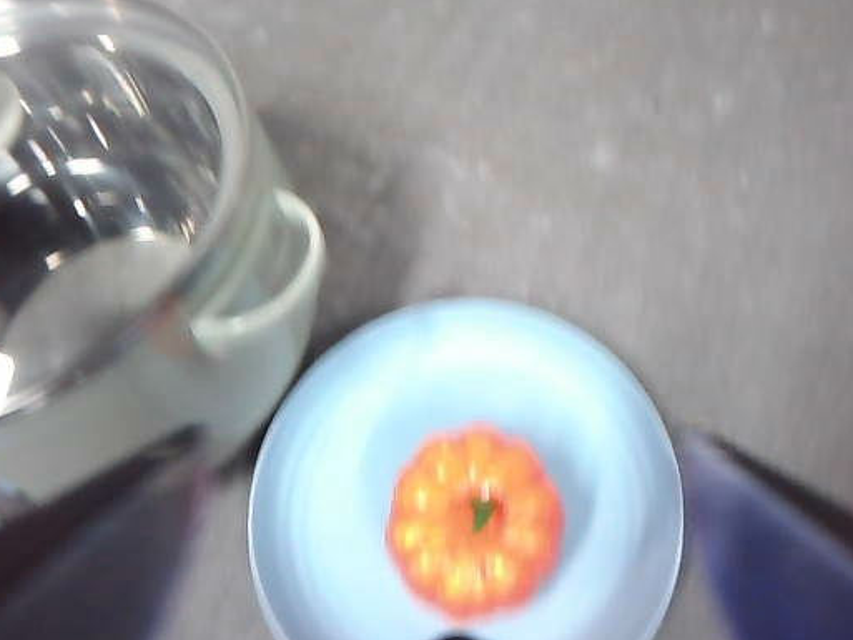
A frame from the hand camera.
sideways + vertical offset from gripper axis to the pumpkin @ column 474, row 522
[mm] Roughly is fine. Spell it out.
twelve millimetres right, one hundred twenty-five millimetres down
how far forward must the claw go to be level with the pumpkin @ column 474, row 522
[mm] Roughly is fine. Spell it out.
one hundred thirty-eight millimetres
